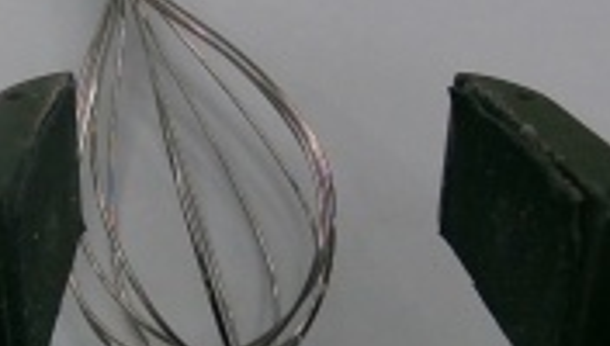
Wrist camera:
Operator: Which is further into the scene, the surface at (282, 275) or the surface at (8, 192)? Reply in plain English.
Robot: It's the surface at (282, 275).
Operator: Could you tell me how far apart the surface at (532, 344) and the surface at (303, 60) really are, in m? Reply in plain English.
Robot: Looks like 0.126 m.
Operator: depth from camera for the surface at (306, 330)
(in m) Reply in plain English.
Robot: I'd estimate 0.168 m.
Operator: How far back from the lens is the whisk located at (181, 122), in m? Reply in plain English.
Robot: 0.188 m or so.
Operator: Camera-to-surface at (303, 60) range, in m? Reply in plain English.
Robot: The camera is 0.203 m from the surface at (303, 60).
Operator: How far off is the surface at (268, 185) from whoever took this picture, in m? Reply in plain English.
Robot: 0.184 m or so.
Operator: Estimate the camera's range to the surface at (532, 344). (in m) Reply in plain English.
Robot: The surface at (532, 344) sits about 0.089 m away.
